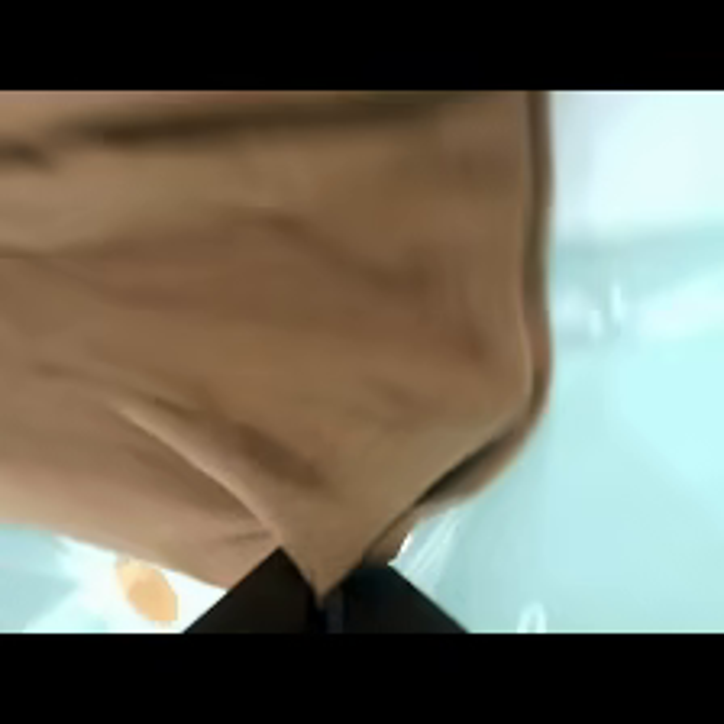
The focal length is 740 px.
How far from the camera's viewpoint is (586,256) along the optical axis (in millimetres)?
185

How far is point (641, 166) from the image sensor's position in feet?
0.550

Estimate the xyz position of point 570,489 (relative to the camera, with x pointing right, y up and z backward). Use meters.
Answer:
(0.075, -0.026, -0.216)

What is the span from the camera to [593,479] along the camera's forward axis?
21.1 cm

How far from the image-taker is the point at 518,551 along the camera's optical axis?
0.235m

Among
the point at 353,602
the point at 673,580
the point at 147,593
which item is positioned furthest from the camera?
the point at 147,593

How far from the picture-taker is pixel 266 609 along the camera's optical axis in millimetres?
141

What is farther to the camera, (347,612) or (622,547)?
(622,547)

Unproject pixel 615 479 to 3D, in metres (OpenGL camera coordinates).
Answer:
(0.084, -0.022, -0.207)

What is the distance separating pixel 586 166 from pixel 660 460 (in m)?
0.079

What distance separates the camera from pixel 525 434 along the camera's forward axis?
215mm

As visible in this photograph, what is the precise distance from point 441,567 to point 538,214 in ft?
0.407

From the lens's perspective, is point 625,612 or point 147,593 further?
point 147,593

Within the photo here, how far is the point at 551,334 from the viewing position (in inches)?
7.82

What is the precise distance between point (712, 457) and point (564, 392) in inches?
1.55

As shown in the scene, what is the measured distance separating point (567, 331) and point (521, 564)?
0.267ft

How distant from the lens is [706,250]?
17.0cm

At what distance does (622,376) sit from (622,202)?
4.5 cm

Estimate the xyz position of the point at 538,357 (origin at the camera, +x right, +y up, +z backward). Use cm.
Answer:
(6.1, 1.2, -20.3)

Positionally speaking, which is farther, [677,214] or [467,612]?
[467,612]

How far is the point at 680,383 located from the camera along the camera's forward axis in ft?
0.609

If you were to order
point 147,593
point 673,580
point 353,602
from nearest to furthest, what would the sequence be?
point 353,602 → point 673,580 → point 147,593

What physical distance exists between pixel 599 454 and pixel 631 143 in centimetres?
8.2
